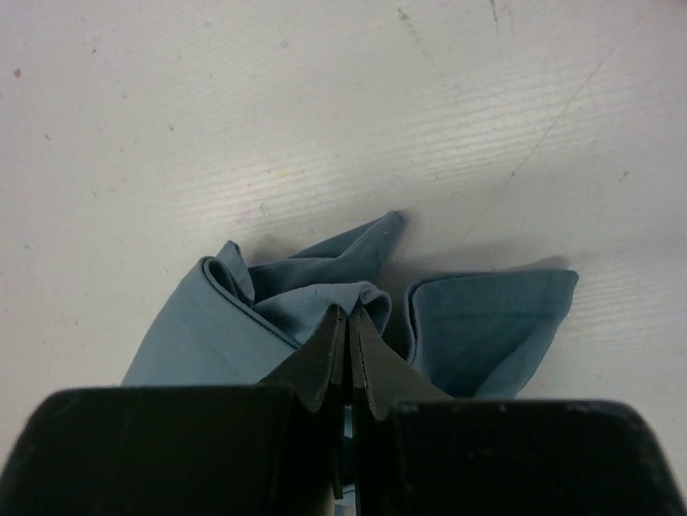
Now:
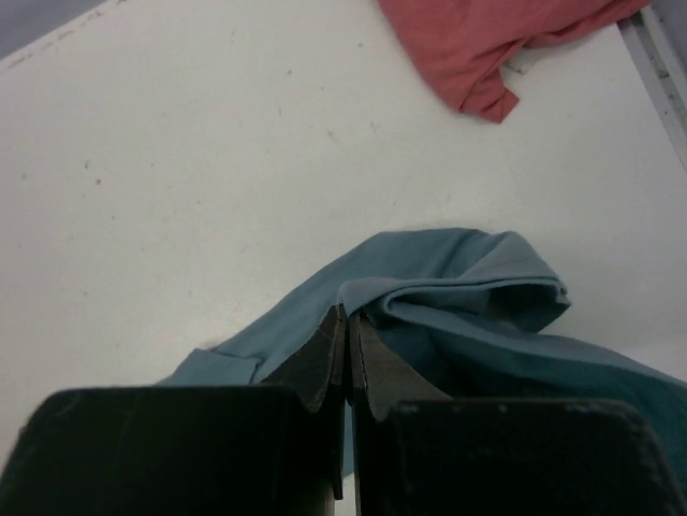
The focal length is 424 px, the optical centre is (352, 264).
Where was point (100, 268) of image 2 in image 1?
[40, 213]
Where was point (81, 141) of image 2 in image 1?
out of view
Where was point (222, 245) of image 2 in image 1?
[210, 206]
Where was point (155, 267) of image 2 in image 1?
[114, 224]
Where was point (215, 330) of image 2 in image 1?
hidden
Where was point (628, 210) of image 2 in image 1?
out of view
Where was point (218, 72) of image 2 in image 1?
out of view
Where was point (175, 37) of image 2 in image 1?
out of view
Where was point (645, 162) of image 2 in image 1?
out of view
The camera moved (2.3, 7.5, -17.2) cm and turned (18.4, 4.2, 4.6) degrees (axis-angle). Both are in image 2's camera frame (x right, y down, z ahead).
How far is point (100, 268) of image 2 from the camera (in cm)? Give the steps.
Same point in image 1: (40, 213)
Lens distortion: small
Without the rotation = (40, 213) rotated by (-18.4, -4.2, -4.6) degrees = (-17, 381)
Disparity in x = -17 - 100 = -117 px
Pixels from centre = -17 - 352 = -369 px
Depth = (focal length * move right - pixels from centre * move ahead) / disparity = (424 * 2.3 - (-369) * (-17.2)) / (-117) = (975.2 - 6346.8) / (-117) = -5371.6 / (-117) = 45.9 cm
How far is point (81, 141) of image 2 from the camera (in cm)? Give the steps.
Same point in image 1: out of view, so can't triangulate
Depth by eye: about 47.9 cm
